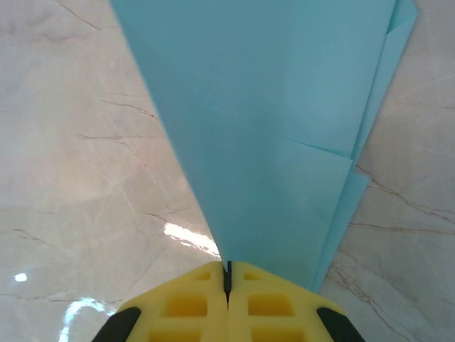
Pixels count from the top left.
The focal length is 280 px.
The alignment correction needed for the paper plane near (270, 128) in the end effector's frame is 0.014 m right and 0.043 m up.
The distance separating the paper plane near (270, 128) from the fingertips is 0.052 m.
